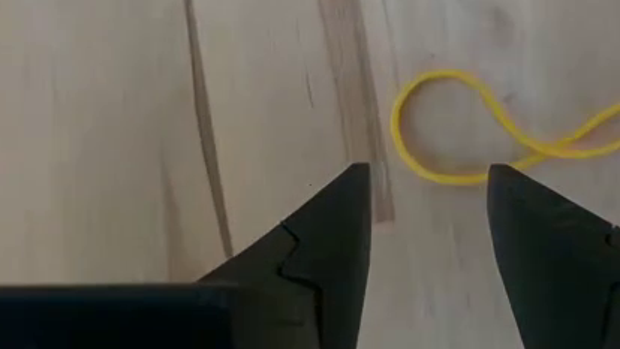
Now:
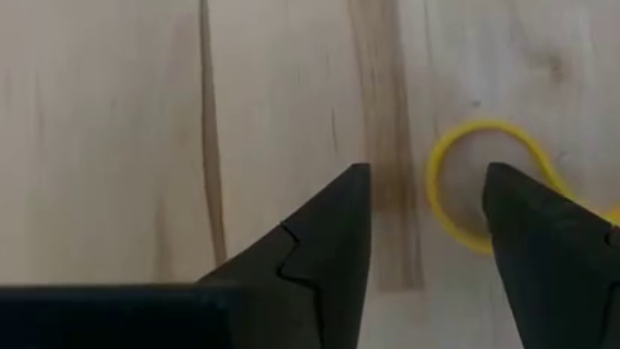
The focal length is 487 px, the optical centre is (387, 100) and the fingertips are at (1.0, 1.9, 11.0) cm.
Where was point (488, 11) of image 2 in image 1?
out of view
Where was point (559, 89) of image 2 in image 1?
[502, 37]
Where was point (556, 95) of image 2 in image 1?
[500, 42]
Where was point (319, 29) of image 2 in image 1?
[289, 1]
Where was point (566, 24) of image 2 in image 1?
out of view
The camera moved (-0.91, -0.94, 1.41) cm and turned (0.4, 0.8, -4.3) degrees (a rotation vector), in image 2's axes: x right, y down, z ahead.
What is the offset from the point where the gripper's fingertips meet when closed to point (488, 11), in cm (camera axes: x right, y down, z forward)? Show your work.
Match in image 1: out of view, so can't triangulate
Estimated depth: about 10.2 cm
Right of the camera = (x - centre x) * depth / focal length = (488 - 387) * 10.2 / 487 = 2.1 cm
Down from the camera = (y - centre y) * depth / focal length = (11 - 100) * 10.2 / 487 = -1.9 cm
Offset = (right, down, depth) - fingertips = (2.1, -1.9, 10.2) - (1.0, 1.9, 11.0) = (1.1, -3.8, -0.8) cm
Would closing now pinch that exact spot? no
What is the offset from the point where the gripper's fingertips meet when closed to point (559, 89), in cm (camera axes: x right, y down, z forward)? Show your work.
Match in image 1: (502, 37)
Lens distortion: small
Without the rotation = (502, 37) rotated by (-0.4, -0.8, 4.3) degrees = (499, 49)
Shift in x = 499 - 559 = -60 px
Pixels from centre = 499 - 387 = 112 px
Depth = (focal length * move right - pixels from centre * move ahead) / shift = (487 * (-0.91) - 112 * 1.41) / (-60) = (-443.17 - 157.92) / (-60) = -601.09 / (-60) = 10.0 cm
Right of the camera = (x - centre x) * depth / focal length = (559 - 387) * 10.0 / 487 = 3.5 cm
Down from the camera = (y - centre y) * depth / focal length = (89 - 100) * 10.0 / 487 = -0.2 cm
Offset = (right, down, depth) - fingertips = (3.5, -0.2, 10.0) - (1.0, 1.9, 11.0) = (2.5, -2.1, -1.0) cm
Would closing now pinch that exact spot? no
